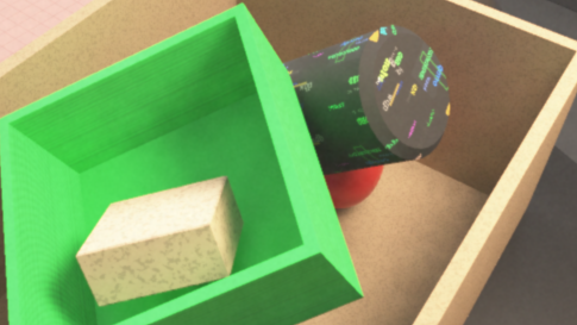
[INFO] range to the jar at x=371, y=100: 41 cm
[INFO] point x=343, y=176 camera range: 54 cm
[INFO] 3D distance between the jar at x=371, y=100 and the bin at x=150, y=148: 15 cm
